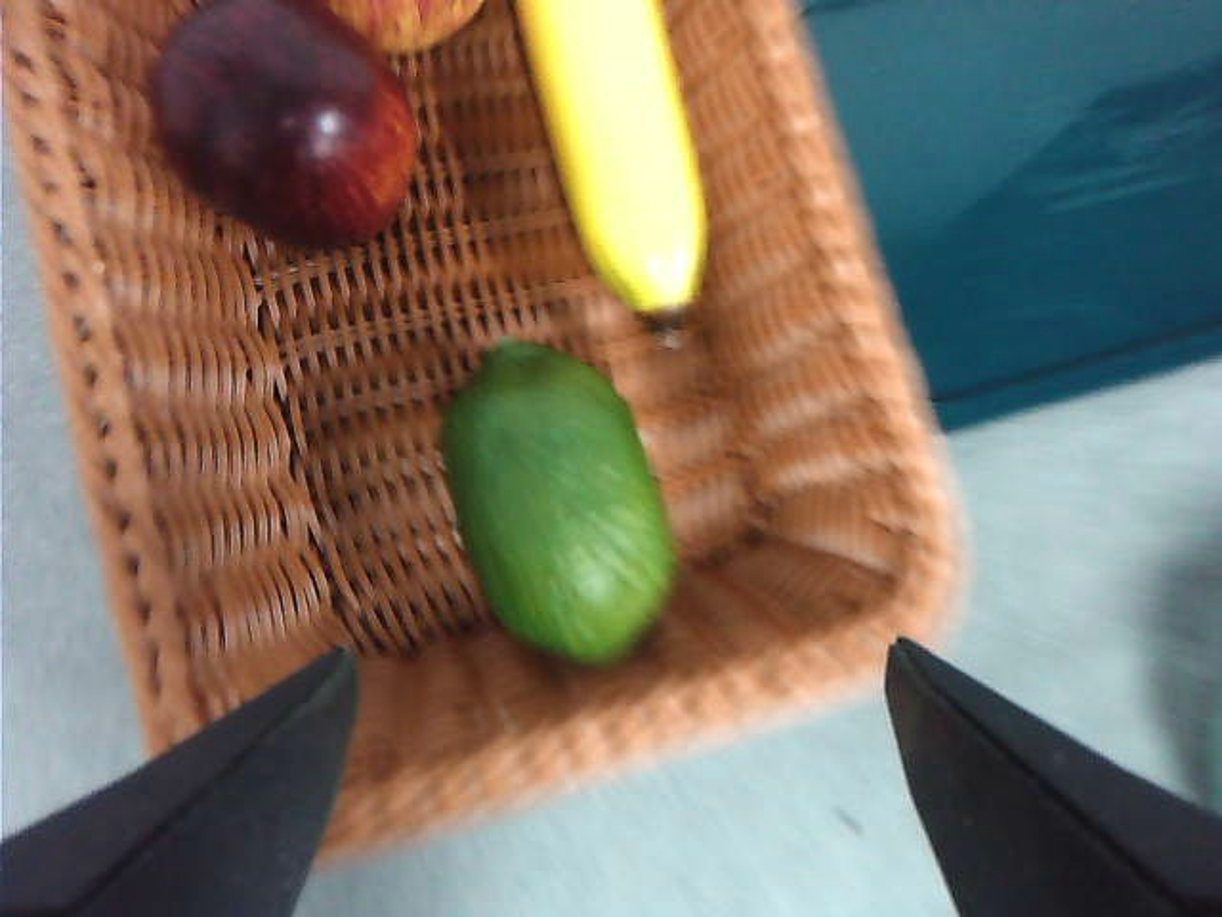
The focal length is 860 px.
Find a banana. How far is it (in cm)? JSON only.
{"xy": [615, 144], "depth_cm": 23.6}
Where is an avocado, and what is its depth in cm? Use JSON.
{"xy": [558, 501], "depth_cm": 20.5}
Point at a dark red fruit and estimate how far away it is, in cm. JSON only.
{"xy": [289, 119], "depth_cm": 20.5}
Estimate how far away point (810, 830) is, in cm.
26.8
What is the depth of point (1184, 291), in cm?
30.9
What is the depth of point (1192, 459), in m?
0.303
